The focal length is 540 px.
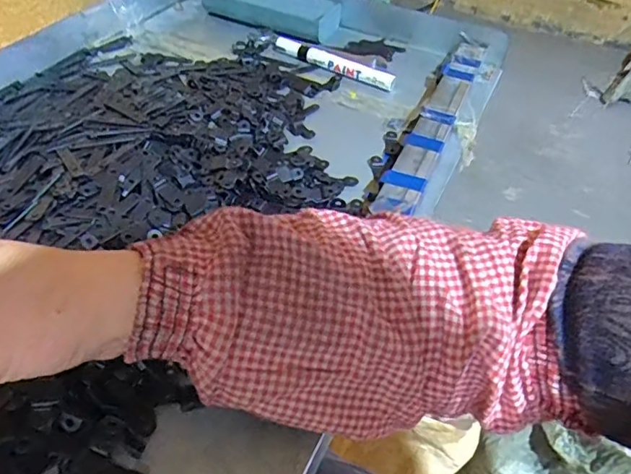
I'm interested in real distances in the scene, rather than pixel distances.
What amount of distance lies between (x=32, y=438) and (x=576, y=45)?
2.44m

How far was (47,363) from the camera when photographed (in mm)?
224

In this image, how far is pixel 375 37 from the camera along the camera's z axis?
2.029 feet

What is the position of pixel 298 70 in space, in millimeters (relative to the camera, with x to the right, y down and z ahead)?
(-18, -176, 570)

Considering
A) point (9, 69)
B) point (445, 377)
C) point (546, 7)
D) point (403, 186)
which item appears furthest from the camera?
point (546, 7)

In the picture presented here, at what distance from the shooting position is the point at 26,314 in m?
0.21

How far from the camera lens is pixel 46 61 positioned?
52.5cm

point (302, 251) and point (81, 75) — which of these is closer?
point (302, 251)

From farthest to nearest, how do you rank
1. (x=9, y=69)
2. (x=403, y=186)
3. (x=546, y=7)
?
(x=546, y=7) > (x=9, y=69) > (x=403, y=186)

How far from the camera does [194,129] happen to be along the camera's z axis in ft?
1.49

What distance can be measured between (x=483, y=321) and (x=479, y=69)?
1.239 ft

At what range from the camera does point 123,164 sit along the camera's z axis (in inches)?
15.93

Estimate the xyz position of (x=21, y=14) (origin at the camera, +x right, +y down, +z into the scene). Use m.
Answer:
(-0.682, -0.516, 1.252)

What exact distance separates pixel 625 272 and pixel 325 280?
0.478ft

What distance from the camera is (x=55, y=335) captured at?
0.22 metres

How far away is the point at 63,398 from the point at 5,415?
27 millimetres

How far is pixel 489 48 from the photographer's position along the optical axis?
22.77 inches

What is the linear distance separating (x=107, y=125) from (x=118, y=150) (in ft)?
0.13

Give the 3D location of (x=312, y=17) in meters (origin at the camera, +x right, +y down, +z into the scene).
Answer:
(-0.003, -0.240, 0.591)

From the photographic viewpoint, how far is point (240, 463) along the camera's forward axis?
27.9 centimetres

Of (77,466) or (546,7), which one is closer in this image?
(77,466)

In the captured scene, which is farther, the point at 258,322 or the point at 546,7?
the point at 546,7

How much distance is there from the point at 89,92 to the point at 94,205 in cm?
17.5
